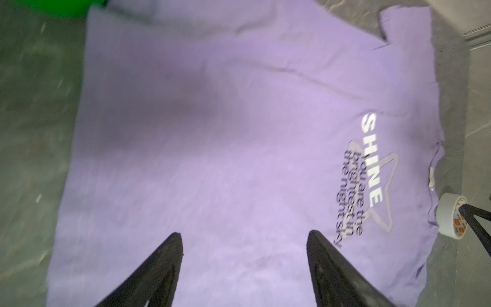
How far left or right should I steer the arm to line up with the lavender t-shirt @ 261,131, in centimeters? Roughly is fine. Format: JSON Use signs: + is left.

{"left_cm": -2}

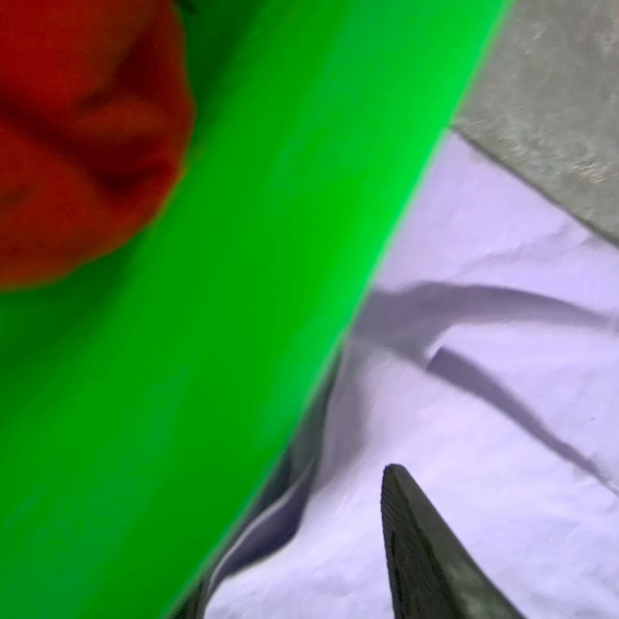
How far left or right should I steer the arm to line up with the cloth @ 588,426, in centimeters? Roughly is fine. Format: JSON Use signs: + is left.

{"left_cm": -15}

